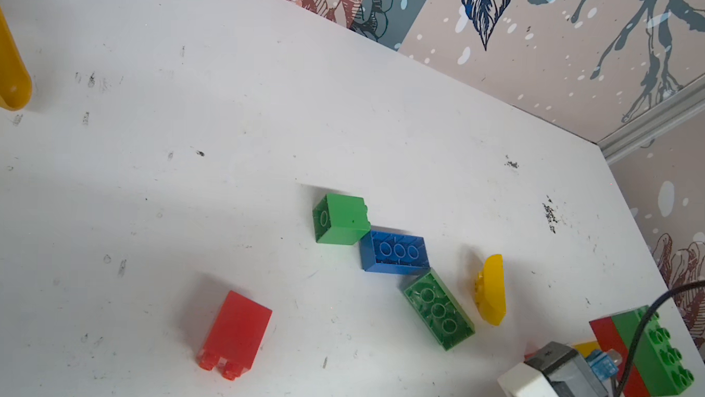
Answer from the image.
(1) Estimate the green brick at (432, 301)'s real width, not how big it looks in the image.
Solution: About 3.4 centimeters
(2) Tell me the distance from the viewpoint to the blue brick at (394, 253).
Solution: About 32.6 centimeters
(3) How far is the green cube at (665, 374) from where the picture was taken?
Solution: About 28.0 centimeters
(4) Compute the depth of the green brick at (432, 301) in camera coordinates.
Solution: About 32.5 centimeters
